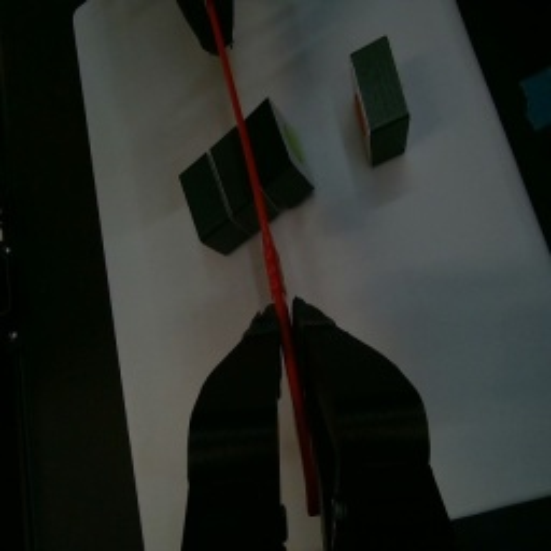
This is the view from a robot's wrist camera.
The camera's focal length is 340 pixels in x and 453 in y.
From the lens, the spot at x=177, y=377 is about 23.9 centimeters away.
From the lens, the spot at x=444, y=246 is about 20.3 centimeters away.
From the lens, the spot at x=487, y=39 is about 21.3 centimeters away.
From the lens, the spot at x=132, y=115 is about 28.2 centimeters away.
From the lens, the spot at x=313, y=220 is about 22.6 centimeters away.
